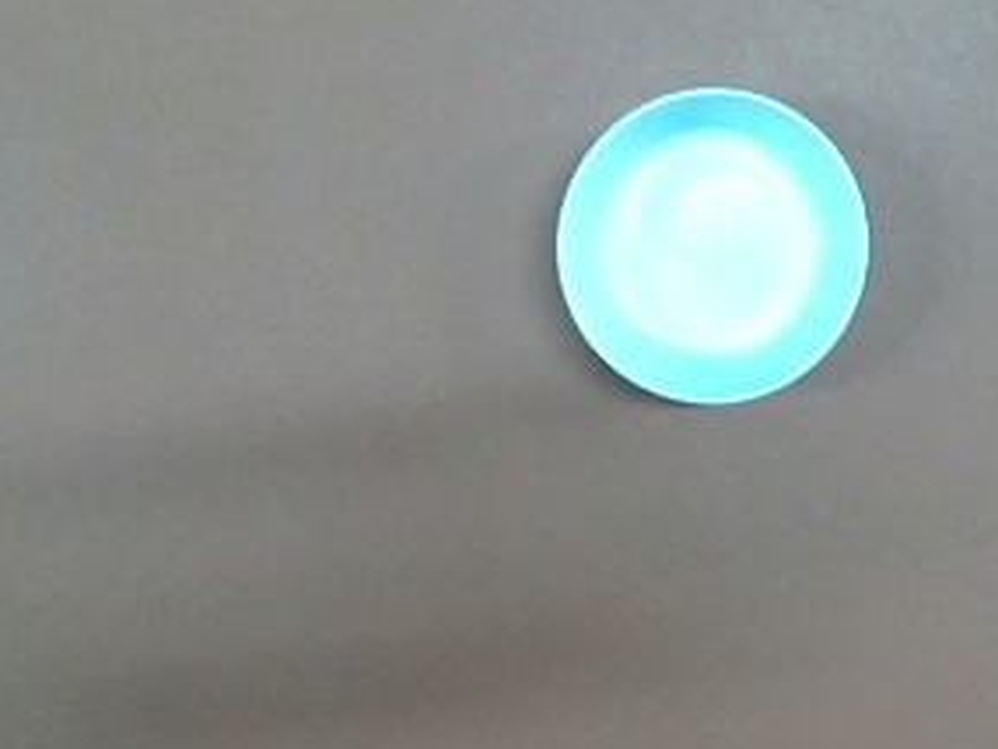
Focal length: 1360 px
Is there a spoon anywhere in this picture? No, there's no spoon.
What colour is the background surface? Grey
Can I get the width of the blue bowl seen at (712,246) in metres? Format: JSON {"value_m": 0.124}
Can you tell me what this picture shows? A round, bright turquoise bowl or dish sits on a plain grey surface, seen from above.
